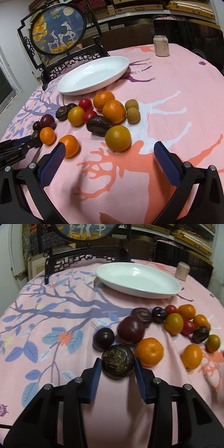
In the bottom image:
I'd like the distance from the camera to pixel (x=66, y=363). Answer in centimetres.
Around 13.2 centimetres
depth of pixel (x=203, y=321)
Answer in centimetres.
Around 15.6 centimetres
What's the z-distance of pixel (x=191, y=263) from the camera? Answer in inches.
Around 47.0 inches
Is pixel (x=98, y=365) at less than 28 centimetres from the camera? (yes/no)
Yes
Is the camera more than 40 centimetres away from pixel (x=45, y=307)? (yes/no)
No
